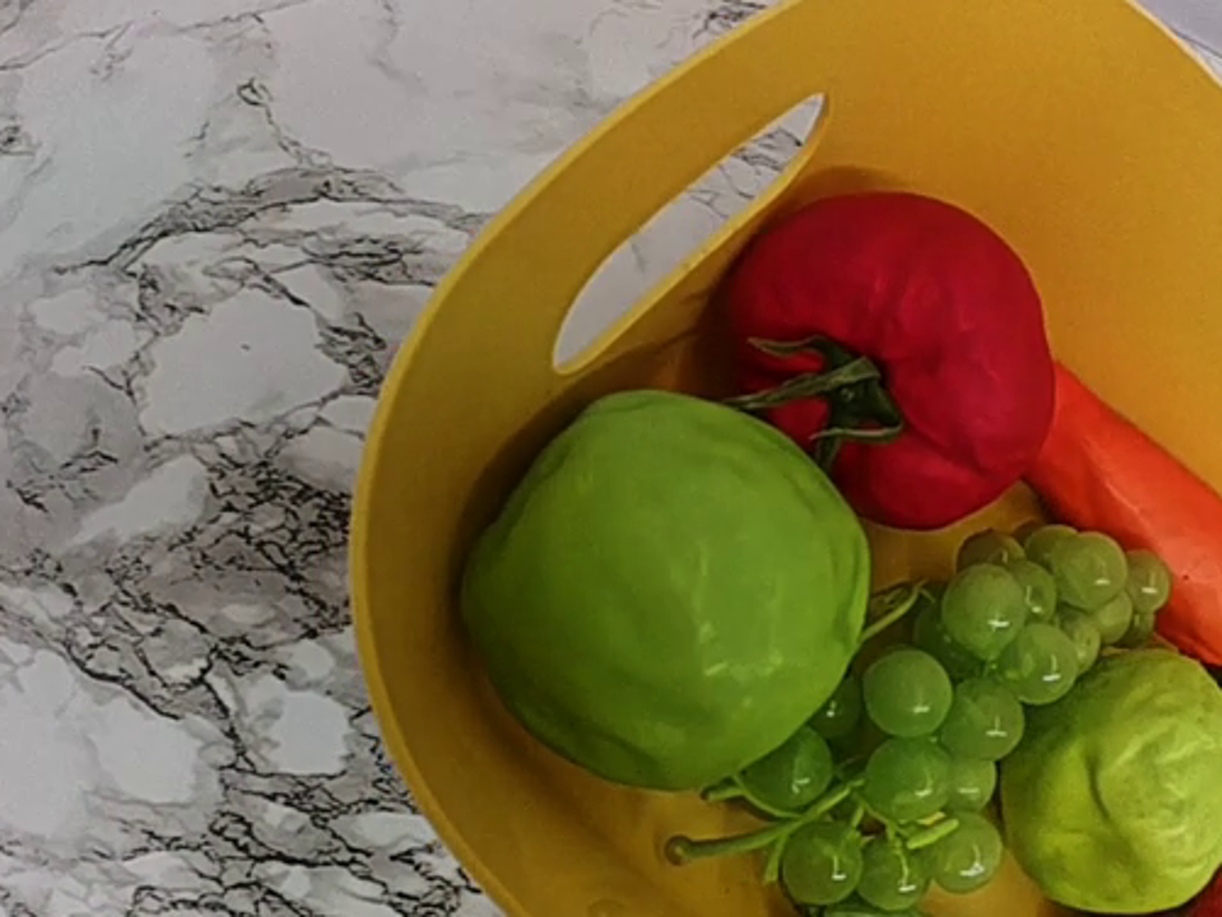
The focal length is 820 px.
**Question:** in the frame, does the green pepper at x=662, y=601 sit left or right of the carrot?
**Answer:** left

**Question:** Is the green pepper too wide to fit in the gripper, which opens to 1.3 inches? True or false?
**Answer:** true

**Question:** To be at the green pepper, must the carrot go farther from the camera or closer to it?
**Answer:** closer

